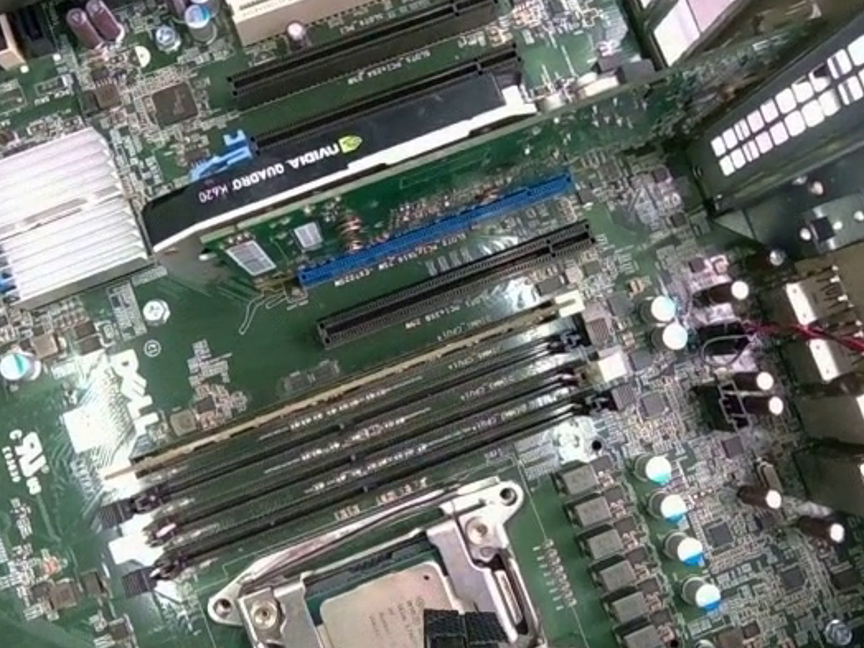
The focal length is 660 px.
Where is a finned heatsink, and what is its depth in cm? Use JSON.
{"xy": [58, 220], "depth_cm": 19.4}
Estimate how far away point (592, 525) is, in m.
0.201
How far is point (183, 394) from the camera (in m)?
0.203
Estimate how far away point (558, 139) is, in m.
0.156
